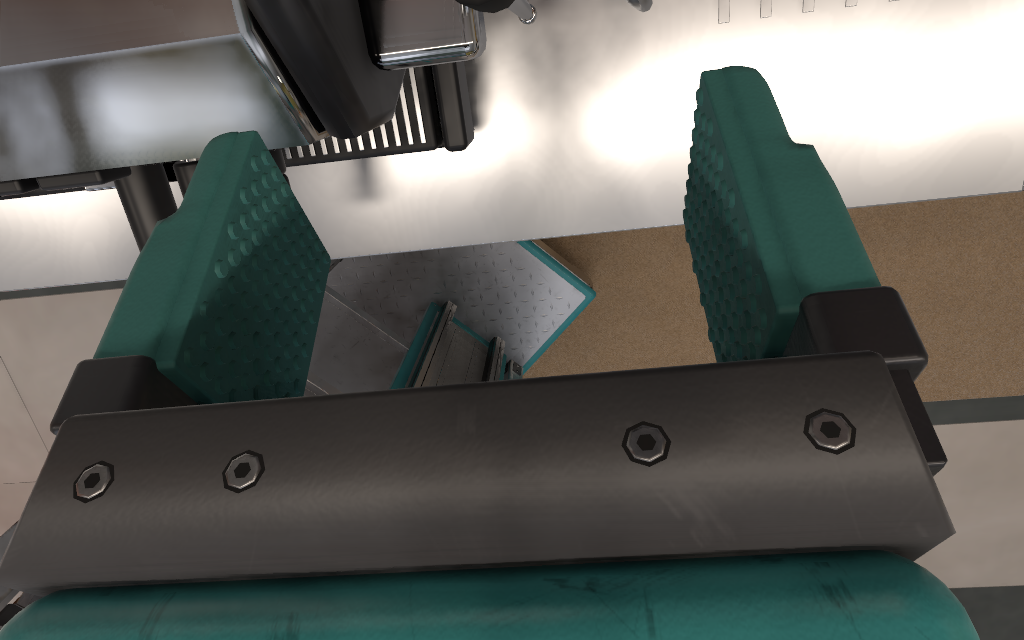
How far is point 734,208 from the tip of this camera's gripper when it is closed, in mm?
53

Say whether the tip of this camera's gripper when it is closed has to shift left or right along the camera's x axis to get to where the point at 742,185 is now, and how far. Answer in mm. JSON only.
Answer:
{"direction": "right", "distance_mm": 39}

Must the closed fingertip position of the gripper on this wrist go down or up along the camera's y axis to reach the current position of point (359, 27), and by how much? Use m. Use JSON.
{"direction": "up", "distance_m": 0.071}

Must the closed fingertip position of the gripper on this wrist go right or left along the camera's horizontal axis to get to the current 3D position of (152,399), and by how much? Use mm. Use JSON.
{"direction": "left", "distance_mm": 45}

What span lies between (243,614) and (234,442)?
0.019 m

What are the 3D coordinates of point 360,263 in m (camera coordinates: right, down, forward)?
(-0.345, -0.129, 1.422)

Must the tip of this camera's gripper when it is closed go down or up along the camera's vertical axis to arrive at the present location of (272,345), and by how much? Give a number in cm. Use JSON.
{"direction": "down", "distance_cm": 3.4}

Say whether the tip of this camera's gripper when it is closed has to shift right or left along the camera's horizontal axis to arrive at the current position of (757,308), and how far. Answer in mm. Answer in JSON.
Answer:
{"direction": "right", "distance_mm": 39}

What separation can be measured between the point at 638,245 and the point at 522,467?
149.0 centimetres

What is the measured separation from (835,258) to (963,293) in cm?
177.1

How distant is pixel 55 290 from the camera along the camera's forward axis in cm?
166.1

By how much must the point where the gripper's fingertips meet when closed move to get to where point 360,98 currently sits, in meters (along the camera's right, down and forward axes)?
(-0.046, -0.045, 0.081)

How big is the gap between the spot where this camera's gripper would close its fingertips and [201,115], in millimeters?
127

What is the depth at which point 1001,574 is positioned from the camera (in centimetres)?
185.3

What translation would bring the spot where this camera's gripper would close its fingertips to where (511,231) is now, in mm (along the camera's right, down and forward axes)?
(4, -47, 411)

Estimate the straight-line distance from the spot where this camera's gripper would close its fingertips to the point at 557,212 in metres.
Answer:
0.409

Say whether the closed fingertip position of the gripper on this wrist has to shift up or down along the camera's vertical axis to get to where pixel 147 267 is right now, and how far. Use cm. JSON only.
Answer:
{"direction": "down", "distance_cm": 2.1}

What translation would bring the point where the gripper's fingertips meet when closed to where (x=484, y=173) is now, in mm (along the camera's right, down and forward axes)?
(-18, -93, 392)

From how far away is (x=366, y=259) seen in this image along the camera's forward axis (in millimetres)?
1417

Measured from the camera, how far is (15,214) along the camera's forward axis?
56.1cm
